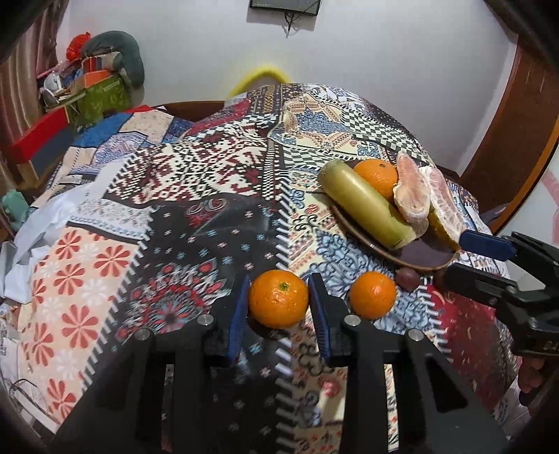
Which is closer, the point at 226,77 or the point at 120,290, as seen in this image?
the point at 120,290

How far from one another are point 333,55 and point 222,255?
147.4 centimetres

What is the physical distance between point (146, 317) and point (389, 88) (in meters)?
1.752

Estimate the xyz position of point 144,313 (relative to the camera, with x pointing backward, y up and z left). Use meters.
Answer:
(-0.124, -0.064, 0.100)

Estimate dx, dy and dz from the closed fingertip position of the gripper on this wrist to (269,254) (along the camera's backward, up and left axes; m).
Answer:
(-0.043, 0.011, 0.008)

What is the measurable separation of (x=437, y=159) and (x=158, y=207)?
2339 millimetres

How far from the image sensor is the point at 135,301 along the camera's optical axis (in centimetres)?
13.4

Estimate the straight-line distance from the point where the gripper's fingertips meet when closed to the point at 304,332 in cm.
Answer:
4.2

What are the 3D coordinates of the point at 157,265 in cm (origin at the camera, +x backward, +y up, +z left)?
(-16.1, -3.5, 10.6)

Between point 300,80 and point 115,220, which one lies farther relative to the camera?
point 300,80

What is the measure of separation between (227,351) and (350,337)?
4.5 centimetres

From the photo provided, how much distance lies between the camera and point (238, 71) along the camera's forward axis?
1106 mm

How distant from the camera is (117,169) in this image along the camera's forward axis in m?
0.225

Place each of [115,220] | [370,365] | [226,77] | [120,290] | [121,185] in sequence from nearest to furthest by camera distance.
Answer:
1. [370,365]
2. [120,290]
3. [115,220]
4. [121,185]
5. [226,77]

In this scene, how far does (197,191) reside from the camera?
0.213m

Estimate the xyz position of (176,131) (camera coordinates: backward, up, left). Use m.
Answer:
(-0.702, 0.363, 0.400)

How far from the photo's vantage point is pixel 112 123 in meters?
0.597

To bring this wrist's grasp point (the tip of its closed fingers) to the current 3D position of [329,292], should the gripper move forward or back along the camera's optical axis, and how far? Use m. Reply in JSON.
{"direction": "forward", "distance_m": 0.029}

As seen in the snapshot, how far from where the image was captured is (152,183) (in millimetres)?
217

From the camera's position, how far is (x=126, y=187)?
21.7 cm

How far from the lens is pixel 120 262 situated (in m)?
0.161

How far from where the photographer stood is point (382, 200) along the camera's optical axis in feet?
0.616

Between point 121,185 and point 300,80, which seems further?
point 300,80

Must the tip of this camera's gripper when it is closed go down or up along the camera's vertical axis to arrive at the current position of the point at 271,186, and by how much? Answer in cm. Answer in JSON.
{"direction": "up", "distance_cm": 7.6}

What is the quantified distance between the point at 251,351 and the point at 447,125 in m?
2.205

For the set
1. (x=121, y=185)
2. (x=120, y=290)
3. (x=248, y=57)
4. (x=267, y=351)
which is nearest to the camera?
(x=267, y=351)

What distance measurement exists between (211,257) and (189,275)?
23 millimetres
